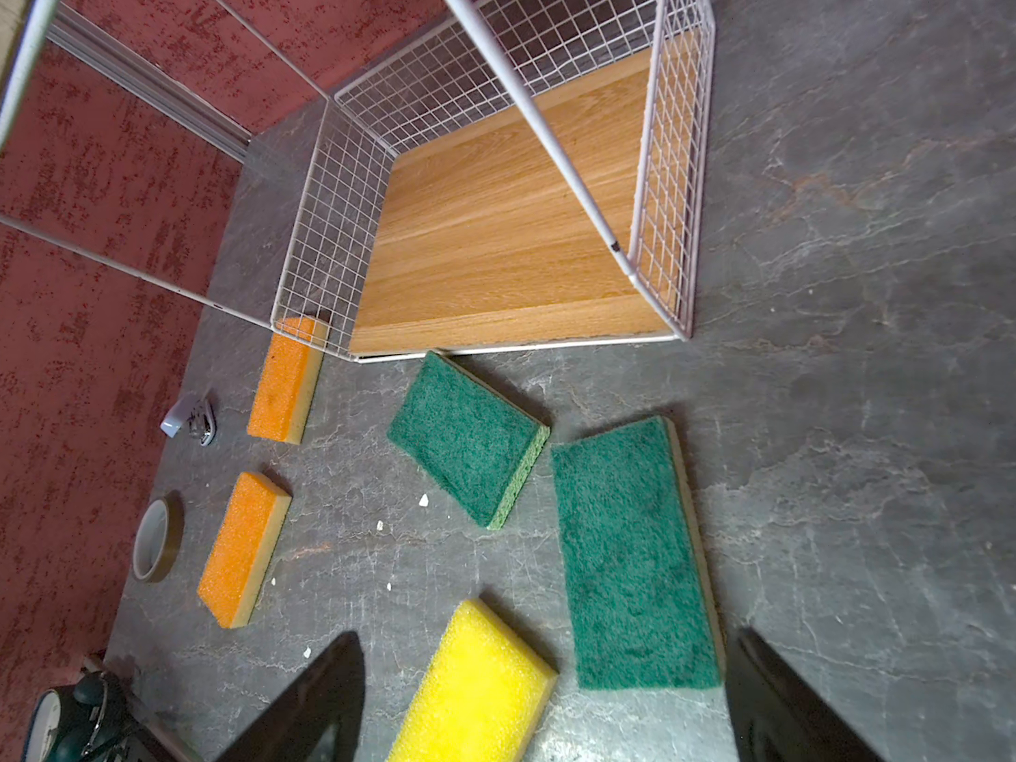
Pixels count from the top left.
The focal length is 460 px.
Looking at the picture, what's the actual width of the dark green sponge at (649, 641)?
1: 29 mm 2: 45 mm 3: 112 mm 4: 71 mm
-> 4
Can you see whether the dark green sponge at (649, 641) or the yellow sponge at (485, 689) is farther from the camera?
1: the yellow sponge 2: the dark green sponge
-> 1
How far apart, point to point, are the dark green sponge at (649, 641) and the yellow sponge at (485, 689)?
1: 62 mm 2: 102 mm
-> 2
